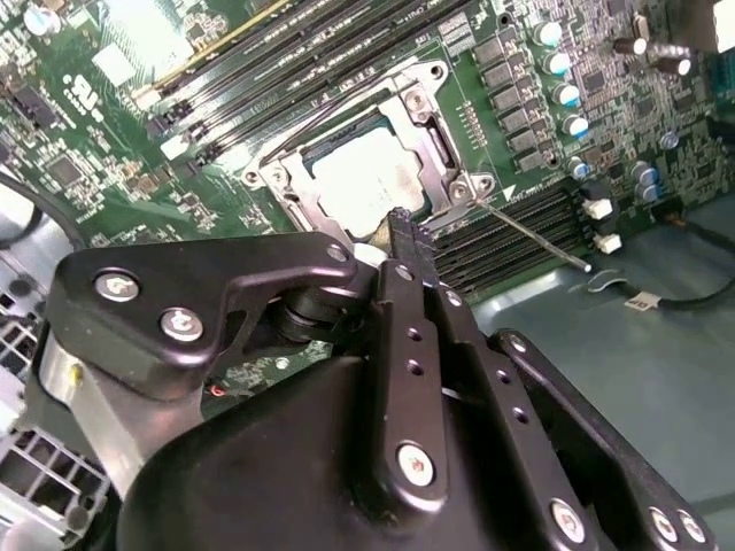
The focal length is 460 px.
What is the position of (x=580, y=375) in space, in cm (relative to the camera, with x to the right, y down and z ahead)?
(9.0, 4.3, 18.9)

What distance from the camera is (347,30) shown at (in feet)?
0.58

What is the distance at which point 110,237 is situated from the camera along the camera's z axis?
0.745ft

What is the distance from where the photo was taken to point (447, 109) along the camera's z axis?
197 millimetres

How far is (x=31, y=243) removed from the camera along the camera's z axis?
0.798 feet

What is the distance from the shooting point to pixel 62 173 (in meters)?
0.21

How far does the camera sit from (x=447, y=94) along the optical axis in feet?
0.64

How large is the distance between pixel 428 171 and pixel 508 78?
5.0 centimetres

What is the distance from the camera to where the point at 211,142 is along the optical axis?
19.9cm

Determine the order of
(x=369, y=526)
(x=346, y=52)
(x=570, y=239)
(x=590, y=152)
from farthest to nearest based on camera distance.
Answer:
(x=570, y=239) > (x=590, y=152) > (x=346, y=52) > (x=369, y=526)

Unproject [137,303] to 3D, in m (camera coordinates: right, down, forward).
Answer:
(-0.035, 0.005, 0.069)

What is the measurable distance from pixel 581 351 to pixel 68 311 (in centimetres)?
19.3

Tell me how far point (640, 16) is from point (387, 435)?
200mm

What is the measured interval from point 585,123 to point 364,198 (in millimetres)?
100

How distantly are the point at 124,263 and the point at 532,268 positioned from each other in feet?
0.68

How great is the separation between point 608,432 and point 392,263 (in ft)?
0.21

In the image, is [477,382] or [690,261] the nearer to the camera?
[477,382]

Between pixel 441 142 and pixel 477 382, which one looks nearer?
pixel 477 382

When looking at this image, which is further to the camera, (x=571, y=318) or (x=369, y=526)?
(x=571, y=318)

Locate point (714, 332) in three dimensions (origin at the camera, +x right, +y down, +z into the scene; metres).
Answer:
(0.135, 0.023, 0.174)

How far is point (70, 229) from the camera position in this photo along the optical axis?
211mm

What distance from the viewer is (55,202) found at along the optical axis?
216 millimetres

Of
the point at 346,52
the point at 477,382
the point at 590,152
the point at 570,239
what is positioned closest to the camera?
the point at 477,382
